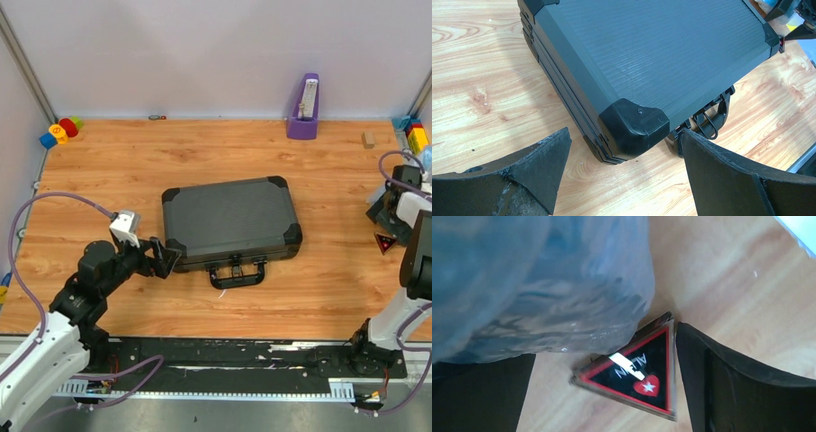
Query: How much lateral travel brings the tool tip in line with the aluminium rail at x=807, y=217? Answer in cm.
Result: right: 10.4
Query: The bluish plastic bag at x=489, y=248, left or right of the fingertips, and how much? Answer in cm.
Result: left: 2.1
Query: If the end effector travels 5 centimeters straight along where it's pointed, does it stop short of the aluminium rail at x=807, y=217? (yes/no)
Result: no
